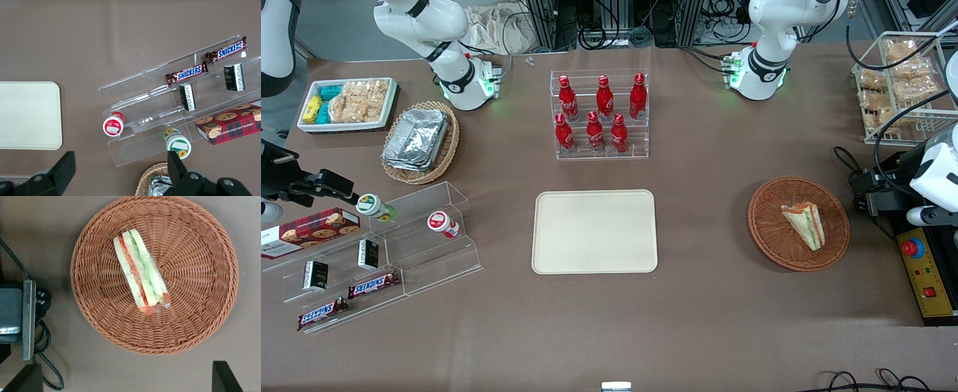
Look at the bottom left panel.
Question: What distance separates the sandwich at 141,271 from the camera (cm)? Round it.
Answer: about 46 centimetres

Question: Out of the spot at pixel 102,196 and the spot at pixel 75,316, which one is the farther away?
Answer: the spot at pixel 75,316

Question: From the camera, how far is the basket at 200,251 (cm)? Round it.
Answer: about 51 centimetres

